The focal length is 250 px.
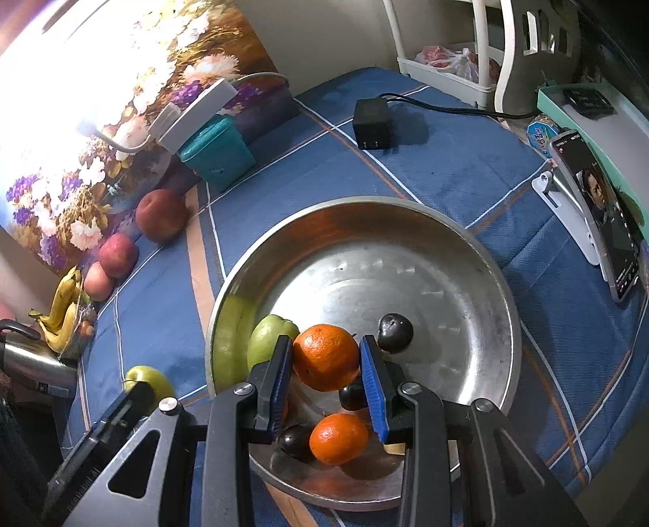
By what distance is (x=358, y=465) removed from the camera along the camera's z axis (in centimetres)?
14.3

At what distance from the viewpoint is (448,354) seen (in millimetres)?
158

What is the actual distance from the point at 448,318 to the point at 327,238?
0.119m

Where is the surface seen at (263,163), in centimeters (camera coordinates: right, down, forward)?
(-8.1, -15.6, 30.6)

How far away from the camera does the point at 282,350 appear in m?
0.109

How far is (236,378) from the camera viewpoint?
188 mm

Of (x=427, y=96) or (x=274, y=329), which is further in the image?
(x=427, y=96)

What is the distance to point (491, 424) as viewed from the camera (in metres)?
0.055

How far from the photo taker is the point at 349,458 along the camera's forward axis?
128mm

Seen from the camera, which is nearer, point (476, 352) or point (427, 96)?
point (476, 352)

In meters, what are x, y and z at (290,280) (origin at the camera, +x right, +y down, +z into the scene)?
(-0.029, 0.001, 0.221)

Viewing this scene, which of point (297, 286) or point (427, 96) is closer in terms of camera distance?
point (297, 286)

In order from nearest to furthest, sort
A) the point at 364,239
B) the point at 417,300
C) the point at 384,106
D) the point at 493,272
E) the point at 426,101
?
1. the point at 493,272
2. the point at 417,300
3. the point at 364,239
4. the point at 384,106
5. the point at 426,101

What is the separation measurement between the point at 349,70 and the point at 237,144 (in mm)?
306

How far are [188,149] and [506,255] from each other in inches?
14.21

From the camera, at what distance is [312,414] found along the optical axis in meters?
0.173

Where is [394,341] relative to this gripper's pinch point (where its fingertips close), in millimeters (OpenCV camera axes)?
(47, 5, 30)

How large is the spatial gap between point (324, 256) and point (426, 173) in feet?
0.447

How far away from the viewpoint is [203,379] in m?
0.211

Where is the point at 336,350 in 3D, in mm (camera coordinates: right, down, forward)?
(6, 34, 114)

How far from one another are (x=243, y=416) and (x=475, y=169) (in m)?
0.280

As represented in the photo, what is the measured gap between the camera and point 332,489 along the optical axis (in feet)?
0.412

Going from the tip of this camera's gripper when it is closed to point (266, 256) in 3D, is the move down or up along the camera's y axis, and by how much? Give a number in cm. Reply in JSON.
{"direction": "up", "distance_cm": 5.6}

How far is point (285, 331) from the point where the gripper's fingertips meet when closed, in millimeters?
50

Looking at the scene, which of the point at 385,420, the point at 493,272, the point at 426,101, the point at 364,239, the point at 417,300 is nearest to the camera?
the point at 385,420

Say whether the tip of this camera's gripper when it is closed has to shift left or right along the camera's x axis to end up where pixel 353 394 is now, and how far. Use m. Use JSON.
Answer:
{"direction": "right", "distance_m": 0.018}

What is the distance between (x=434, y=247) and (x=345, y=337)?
10.8 centimetres
